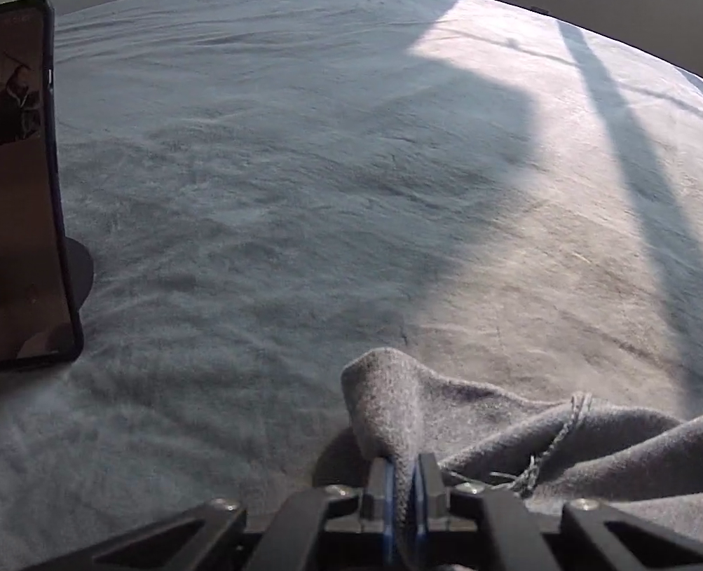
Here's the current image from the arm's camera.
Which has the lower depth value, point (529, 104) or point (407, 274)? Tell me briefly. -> It's point (407, 274).
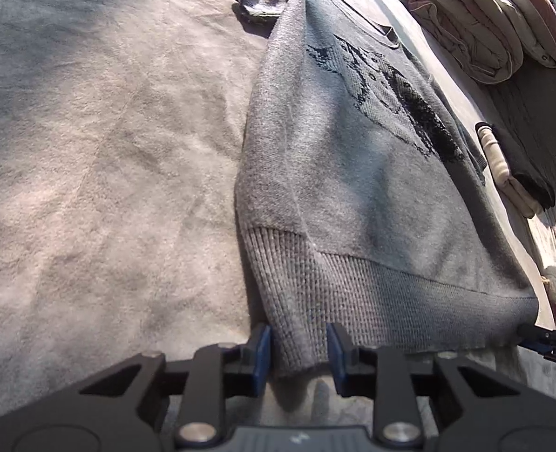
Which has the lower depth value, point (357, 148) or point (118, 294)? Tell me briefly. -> It's point (118, 294).
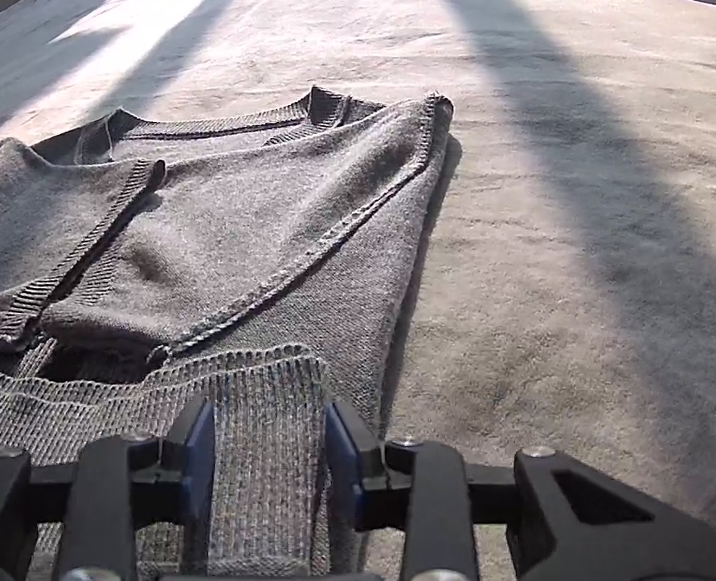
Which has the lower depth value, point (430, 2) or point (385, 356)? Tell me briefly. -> It's point (385, 356).
